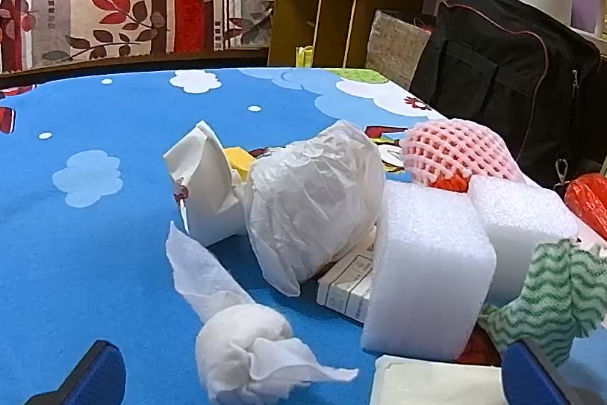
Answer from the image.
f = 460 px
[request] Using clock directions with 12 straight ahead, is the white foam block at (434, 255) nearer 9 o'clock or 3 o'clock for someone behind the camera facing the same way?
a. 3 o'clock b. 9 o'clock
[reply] a. 3 o'clock
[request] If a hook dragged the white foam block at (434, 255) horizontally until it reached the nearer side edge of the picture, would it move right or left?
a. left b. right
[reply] b. right
